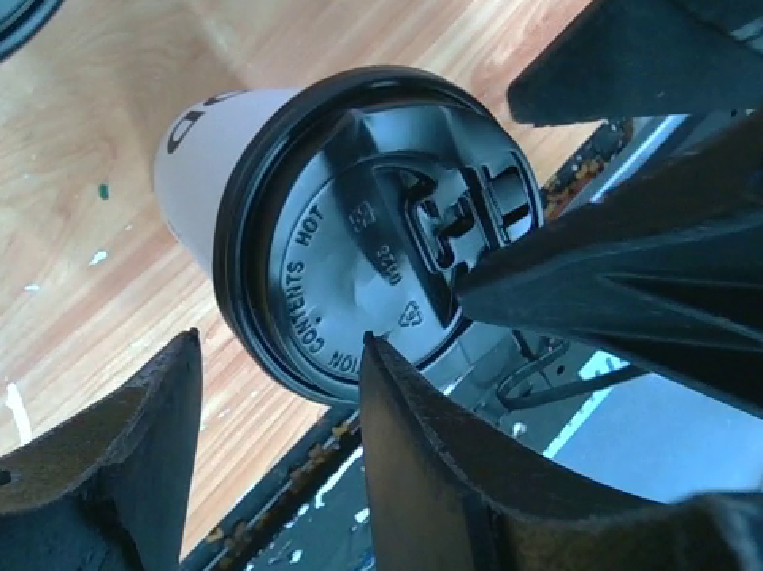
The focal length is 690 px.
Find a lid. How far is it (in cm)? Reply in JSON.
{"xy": [384, 181], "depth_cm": 16.1}
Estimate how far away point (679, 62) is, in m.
0.161
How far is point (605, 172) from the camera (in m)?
0.392
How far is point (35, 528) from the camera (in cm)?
4.9
